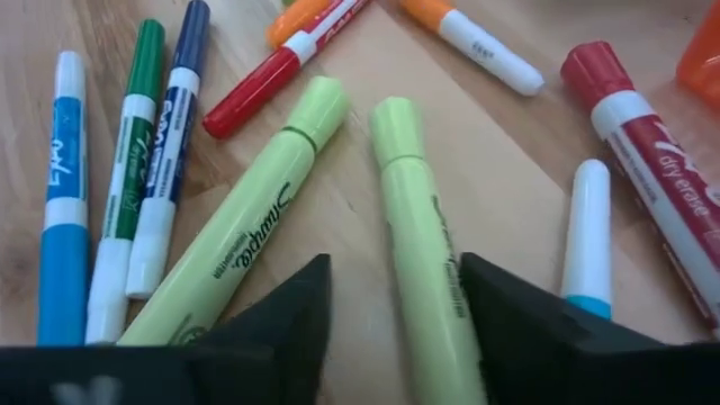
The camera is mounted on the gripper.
[request] Alignment to the blue marker at <62, 214>, two components please: lateral and vertical. A rough figure will do. Reply in plain English.
[reply] I'd say 10 cm left and 2 cm up.
[request] What's the range from the camera to the blue marker at <62, 214>? A rough figure will do. Reply in plain English.
[reply] Its depth is about 10 cm.
[request] How far apart are the fingertips and the yellow-green highlighter at <422, 259>? A rough figure will do. Reply in plain English.
[reply] It's 2 cm.
